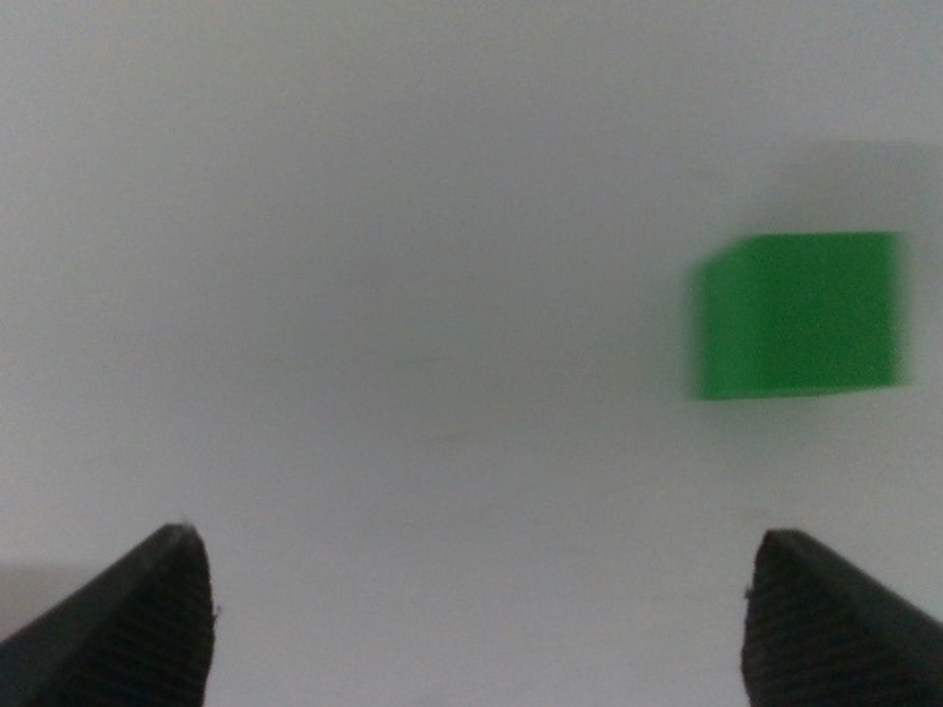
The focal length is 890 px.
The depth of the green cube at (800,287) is 27.4 cm.
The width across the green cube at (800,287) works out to 6.5 cm.
